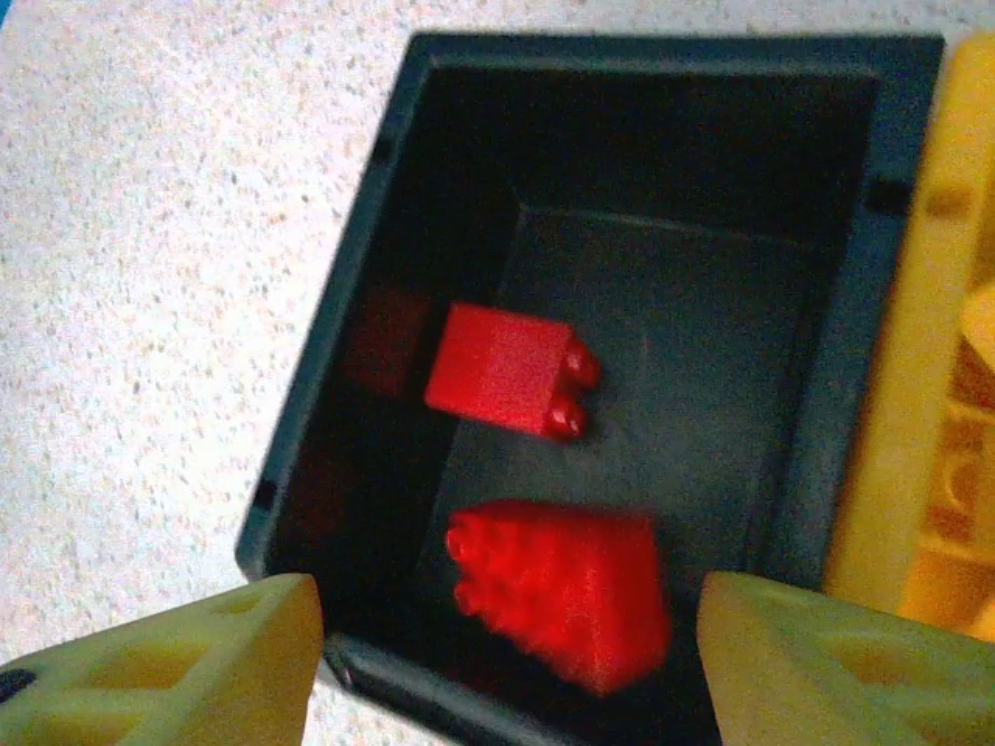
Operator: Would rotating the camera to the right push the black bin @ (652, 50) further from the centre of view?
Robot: no
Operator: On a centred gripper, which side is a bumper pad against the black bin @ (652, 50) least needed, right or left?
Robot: left
